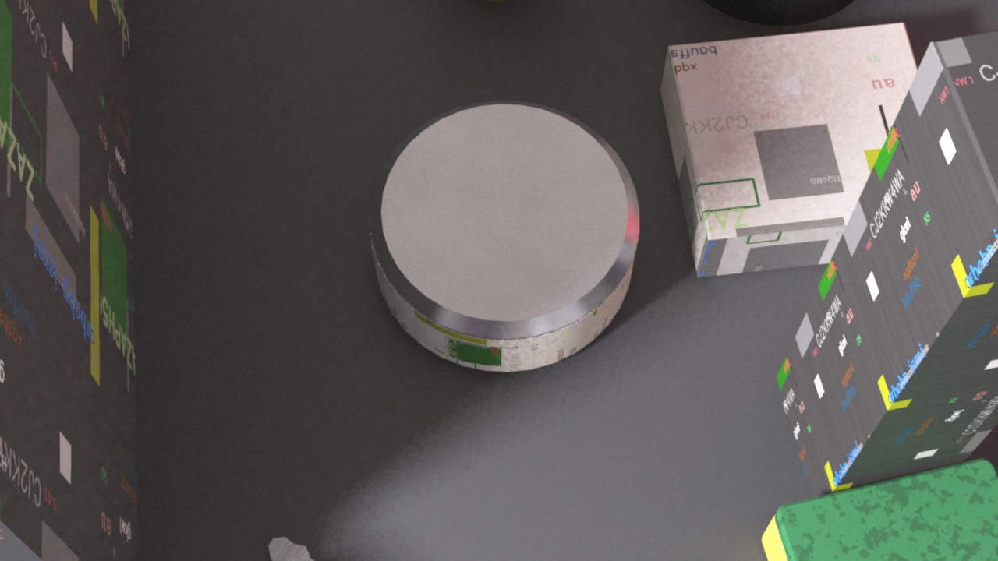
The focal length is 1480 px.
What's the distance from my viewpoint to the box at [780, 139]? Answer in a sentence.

The depth is 479 mm.

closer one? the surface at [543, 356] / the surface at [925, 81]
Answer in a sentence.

That would be the surface at [925, 81].

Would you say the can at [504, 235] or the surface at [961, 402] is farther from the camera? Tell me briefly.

Farther: the can at [504, 235]

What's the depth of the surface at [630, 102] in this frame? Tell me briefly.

519 mm, roughly.

